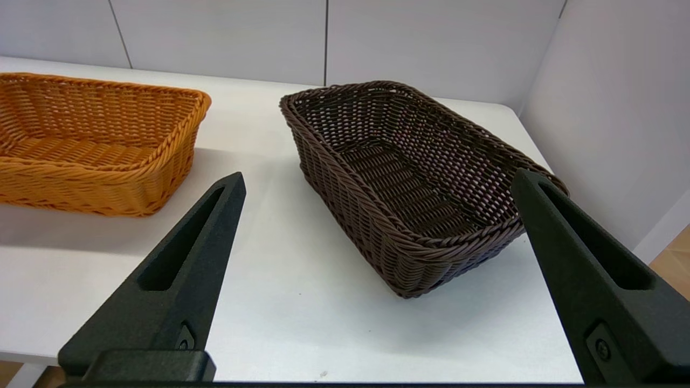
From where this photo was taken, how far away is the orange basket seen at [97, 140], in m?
The orange basket seen at [97, 140] sits about 0.480 m away.
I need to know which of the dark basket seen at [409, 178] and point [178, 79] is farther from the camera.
Probably point [178, 79].
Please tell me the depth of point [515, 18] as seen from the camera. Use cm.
About 57.4 cm.
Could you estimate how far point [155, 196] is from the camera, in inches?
14.7 in, roughly.
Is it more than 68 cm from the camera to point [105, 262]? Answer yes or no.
no
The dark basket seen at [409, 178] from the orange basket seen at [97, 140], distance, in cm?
Somewhere around 43.2 cm.
